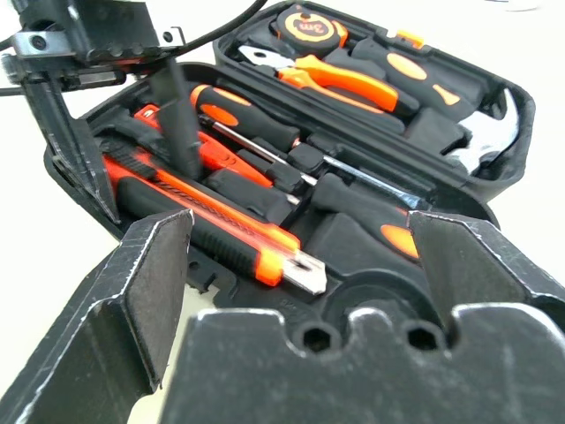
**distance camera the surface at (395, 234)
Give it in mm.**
approx. 191 mm

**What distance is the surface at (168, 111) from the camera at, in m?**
approx. 0.196 m

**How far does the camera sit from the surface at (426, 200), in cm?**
approx. 21.8 cm

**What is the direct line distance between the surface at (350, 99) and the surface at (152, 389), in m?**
approx. 0.228 m

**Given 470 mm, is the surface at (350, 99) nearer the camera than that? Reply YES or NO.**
YES

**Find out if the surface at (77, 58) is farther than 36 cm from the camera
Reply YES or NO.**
NO

